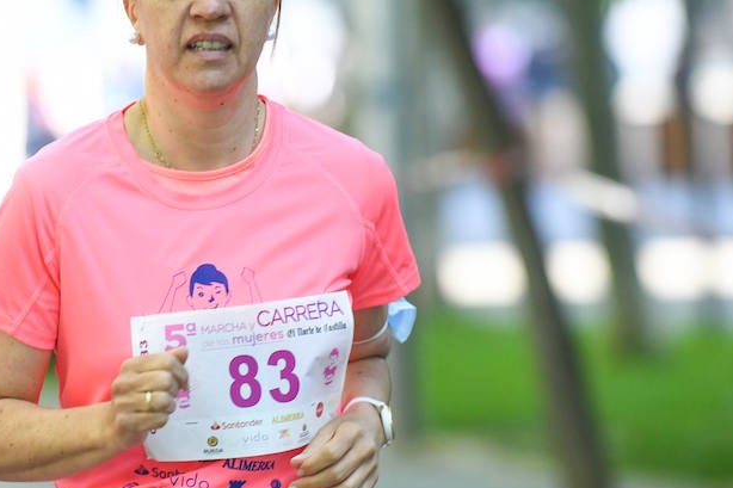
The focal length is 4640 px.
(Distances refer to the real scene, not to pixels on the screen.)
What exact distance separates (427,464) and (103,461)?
16.7 metres

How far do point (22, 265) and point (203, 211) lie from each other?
25 centimetres

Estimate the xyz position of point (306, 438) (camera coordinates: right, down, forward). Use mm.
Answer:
(-79, 256, 6112)

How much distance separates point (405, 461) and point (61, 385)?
16.6 m

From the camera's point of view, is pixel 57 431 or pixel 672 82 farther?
pixel 672 82

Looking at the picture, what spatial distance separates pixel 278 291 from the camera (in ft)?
19.9

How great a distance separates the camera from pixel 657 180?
74.4 meters

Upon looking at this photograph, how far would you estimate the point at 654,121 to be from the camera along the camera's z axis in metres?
79.7

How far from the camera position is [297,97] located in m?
59.2

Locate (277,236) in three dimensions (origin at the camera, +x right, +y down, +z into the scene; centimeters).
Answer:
(-12, -1, 611)

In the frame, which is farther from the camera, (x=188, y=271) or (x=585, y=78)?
(x=585, y=78)

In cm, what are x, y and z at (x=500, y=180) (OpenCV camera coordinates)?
(47, -22, 1623)

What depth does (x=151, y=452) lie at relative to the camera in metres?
6.04

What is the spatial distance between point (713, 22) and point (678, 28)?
47.5 meters

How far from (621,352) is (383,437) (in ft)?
75.5

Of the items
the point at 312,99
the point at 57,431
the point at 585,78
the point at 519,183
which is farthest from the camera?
the point at 312,99

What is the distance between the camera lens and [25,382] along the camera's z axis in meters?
6.15

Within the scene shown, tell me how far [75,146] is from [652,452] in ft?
53.8

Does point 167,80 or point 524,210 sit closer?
point 167,80

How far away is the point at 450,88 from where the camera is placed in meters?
47.1

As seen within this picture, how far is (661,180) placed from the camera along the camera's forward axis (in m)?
73.3

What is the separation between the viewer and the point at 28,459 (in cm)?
601

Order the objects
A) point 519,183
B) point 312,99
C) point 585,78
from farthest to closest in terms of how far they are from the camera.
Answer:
point 312,99 > point 585,78 > point 519,183
